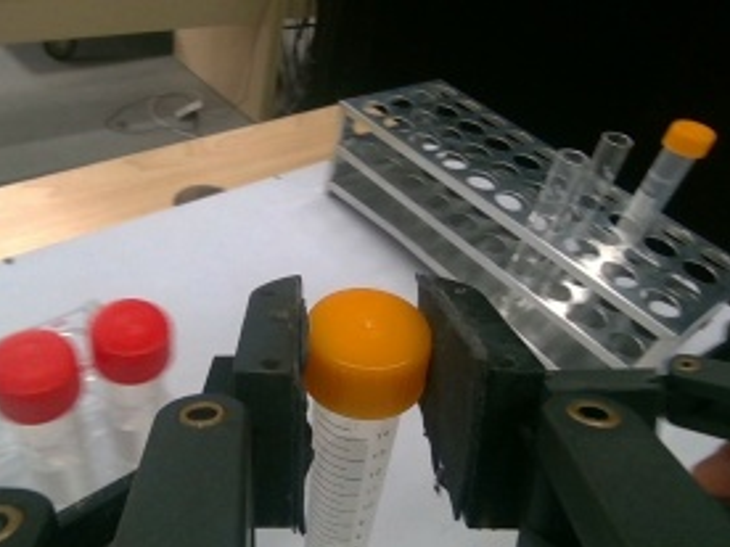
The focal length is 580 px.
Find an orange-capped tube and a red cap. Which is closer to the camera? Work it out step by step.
Orange-capped tube: at (368, 331), depth ≈ 10.1 cm
Red cap: at (30, 360), depth ≈ 13.1 cm
Depths: 10.1 < 13.1
Answer: orange-capped tube
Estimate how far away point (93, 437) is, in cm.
16.3
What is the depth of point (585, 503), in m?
0.060
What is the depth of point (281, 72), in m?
1.803
